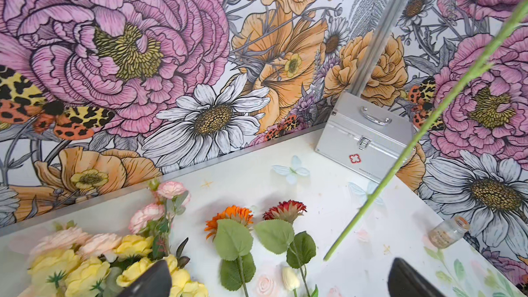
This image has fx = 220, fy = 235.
Prompt: If someone blew on the yellow bloom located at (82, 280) from the side facing the middle of the photo, which way would it drift in the image, right or left?
Response: left

Prompt: Sweeping your eyes across this photo in one direction, from which side, left or right, should you start so that the green leaf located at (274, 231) is seen before the yellow bloom?
Response: right

